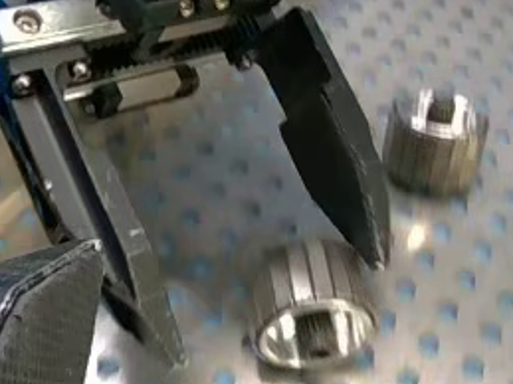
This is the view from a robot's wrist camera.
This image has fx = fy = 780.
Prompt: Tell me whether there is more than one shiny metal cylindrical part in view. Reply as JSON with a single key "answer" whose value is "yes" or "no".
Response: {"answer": "yes"}

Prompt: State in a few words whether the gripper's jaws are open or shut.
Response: open

Prompt: To pick up the roller located at column 313, row 301, how wide is it across? Roughly is fine. Spell it out.
Response: four centimetres

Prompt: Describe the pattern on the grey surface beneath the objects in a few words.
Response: rows of bluish dots

